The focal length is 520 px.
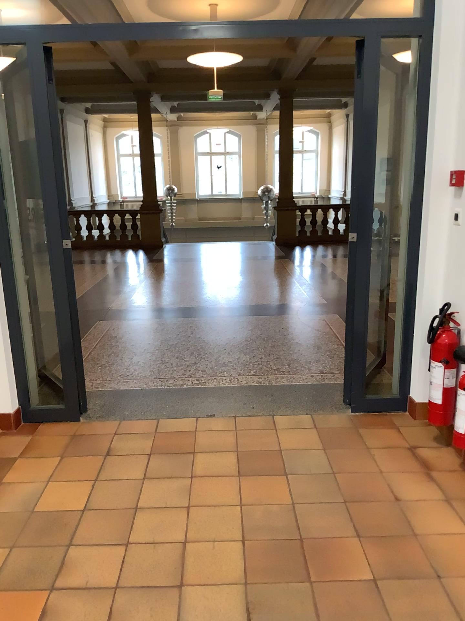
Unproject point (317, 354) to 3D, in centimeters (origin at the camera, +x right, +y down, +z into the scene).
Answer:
(76, 45, 456)

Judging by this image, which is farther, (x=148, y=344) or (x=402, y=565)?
(x=148, y=344)

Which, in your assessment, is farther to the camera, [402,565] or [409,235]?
[409,235]

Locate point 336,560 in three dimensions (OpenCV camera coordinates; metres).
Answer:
(0.43, 1.05, 2.11)

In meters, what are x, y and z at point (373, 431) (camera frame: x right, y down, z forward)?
(0.87, 0.79, 3.16)

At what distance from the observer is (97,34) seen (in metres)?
2.92

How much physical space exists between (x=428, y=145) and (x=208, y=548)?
7.90 feet

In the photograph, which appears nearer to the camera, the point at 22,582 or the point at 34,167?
the point at 22,582

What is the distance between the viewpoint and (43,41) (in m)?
2.87

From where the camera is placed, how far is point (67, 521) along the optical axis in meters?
2.38

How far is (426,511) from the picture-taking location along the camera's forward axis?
2.41 meters

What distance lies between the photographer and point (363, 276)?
3355 millimetres

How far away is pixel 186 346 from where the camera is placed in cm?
477

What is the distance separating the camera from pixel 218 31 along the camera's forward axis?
2.96 m

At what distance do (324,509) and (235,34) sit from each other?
260 centimetres

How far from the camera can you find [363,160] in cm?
306

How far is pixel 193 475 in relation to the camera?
2736mm

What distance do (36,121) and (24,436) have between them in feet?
6.17

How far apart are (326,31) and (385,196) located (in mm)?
1438

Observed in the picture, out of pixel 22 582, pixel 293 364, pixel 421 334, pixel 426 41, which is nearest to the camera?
pixel 22 582

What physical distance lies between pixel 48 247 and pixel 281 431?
1.82 meters

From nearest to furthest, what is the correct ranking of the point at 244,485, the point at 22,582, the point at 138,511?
1. the point at 22,582
2. the point at 138,511
3. the point at 244,485

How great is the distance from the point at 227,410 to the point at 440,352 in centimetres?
145
